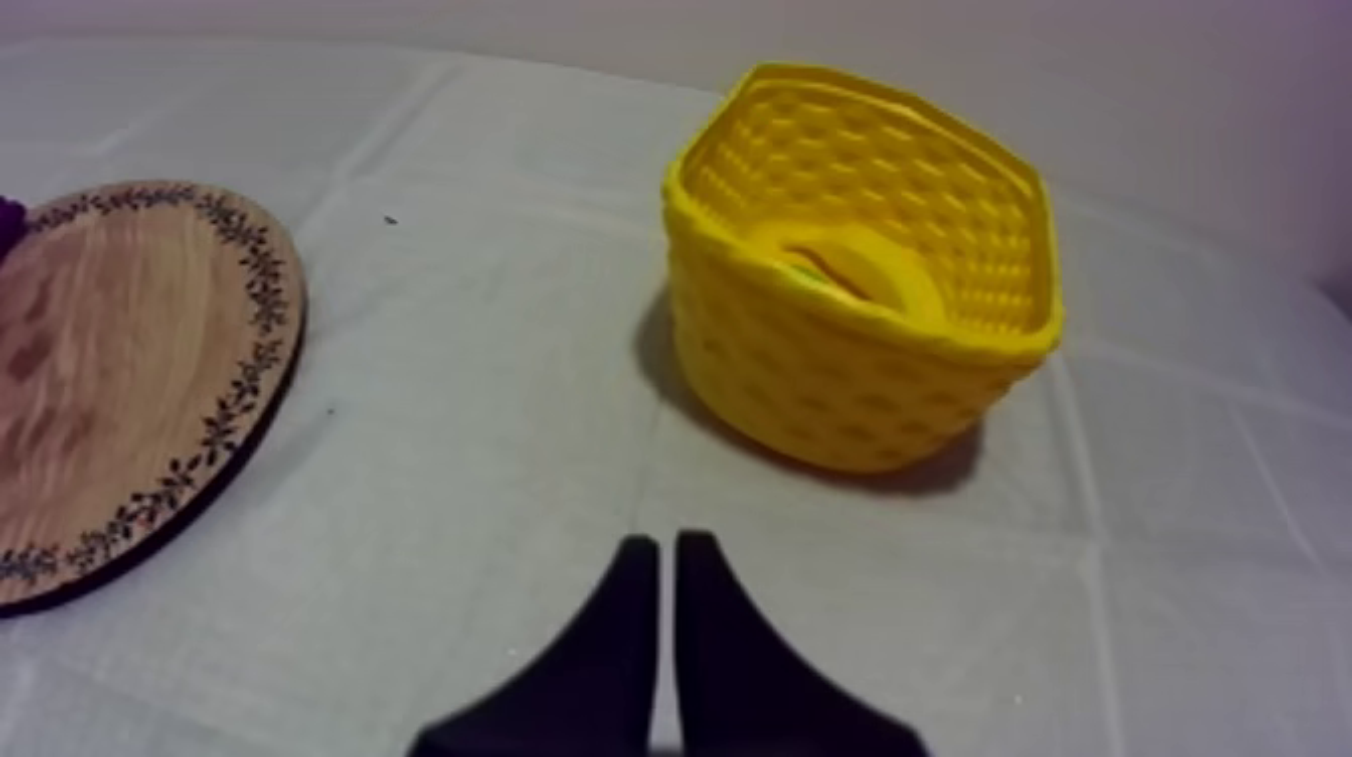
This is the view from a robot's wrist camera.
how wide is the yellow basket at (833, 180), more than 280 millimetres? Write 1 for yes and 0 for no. 0
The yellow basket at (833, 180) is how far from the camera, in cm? 46.1 centimetres
